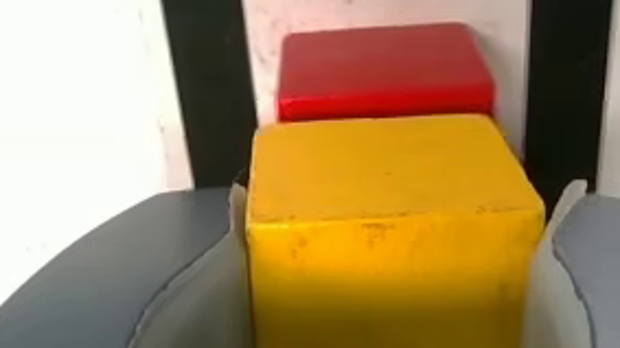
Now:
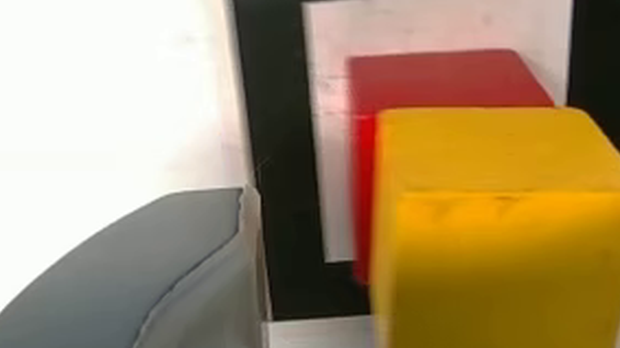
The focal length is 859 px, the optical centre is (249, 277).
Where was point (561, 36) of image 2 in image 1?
[519, 7]
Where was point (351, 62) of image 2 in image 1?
[288, 39]
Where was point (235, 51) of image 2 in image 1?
[165, 26]
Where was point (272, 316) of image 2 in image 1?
hidden
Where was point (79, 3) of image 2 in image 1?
out of view
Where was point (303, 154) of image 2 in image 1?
[243, 137]
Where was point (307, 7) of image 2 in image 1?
out of view
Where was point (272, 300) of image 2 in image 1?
hidden
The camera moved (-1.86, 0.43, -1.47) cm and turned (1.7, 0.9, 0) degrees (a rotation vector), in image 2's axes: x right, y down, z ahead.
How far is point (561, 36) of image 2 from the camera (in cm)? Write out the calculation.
Match in image 1: (519, 7)
Lens distortion: small
Corrected for the turn = (519, 7) rotated by (-1.7, -0.9, 0) degrees = (502, 36)
Shift in x = 502 - 561 = -59 px
Pixels from centre = 502 - 249 = 253 px
Depth = (focal length * move right - pixels from centre * move ahead) / shift = (859 * (-1.86) - 253 * (-1.47)) / (-59) = (-1597.74 - (-371.91)) / (-59) = -1225.83 / (-59) = 20.8 cm
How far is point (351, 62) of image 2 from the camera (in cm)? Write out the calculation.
Match in image 1: (288, 39)
Lens distortion: small
Corrected for the turn = (288, 39) rotated by (-1.7, -0.9, 0) degrees = (274, 66)
Shift in x = 274 - 351 = -77 px
Pixels from centre = 274 - 249 = 25 px
Depth = (focal length * move right - pixels from centre * move ahead) / shift = (859 * (-1.86) - 25 * (-1.47)) / (-77) = (-1597.74 - (-36.75)) / (-77) = -1560.99 / (-77) = 20.3 cm
